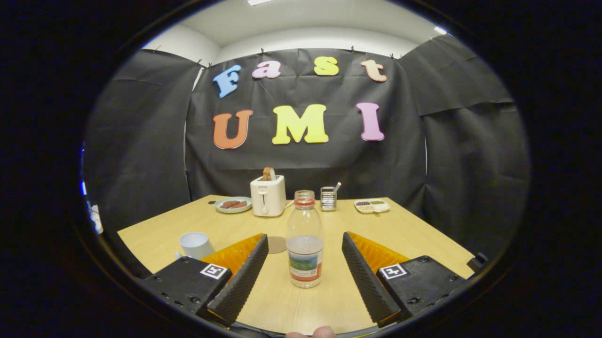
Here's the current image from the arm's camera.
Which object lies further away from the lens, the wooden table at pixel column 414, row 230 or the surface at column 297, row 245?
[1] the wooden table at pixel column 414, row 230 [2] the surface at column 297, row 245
[1]

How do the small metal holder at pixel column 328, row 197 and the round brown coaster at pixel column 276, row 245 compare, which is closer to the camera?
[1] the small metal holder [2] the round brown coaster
[2]

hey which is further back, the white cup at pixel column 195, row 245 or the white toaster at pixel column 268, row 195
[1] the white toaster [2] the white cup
[1]

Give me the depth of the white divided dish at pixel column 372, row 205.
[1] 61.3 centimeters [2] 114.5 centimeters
[1]

